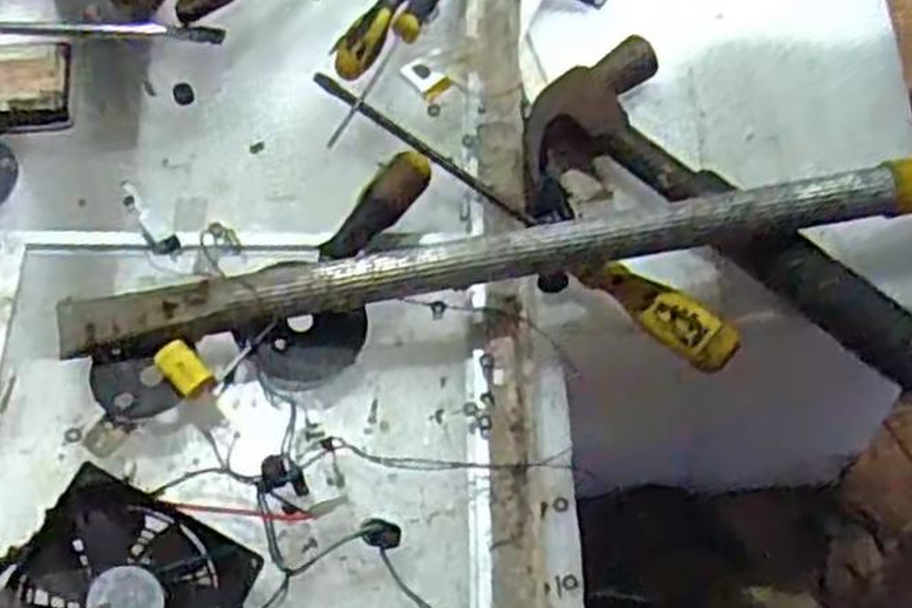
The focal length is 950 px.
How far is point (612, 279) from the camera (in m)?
0.525
